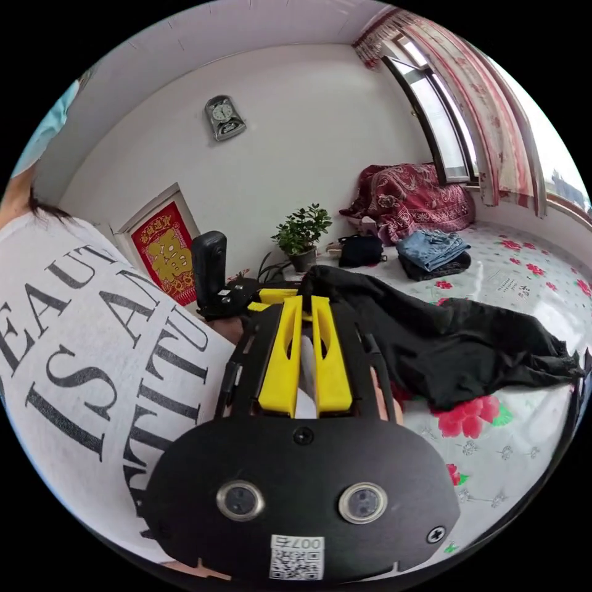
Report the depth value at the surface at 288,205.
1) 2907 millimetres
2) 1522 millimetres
2

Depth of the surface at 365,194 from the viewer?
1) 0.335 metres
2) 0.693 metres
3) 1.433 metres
3

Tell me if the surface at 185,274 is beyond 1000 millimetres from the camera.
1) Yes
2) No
1

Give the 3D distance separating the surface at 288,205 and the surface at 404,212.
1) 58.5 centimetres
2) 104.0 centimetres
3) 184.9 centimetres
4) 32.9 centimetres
2

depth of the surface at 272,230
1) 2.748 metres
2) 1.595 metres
2

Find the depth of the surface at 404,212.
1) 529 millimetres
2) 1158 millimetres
2

